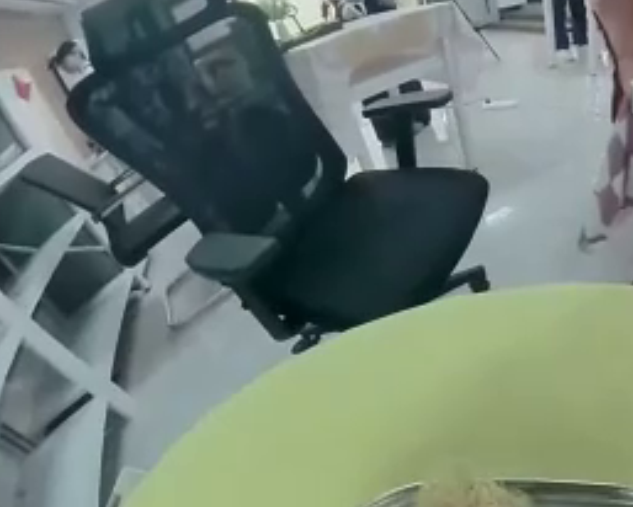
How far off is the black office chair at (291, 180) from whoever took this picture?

about 105 centimeters

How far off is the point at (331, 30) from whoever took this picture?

about 169 centimeters

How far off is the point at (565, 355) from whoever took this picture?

about 15 centimeters

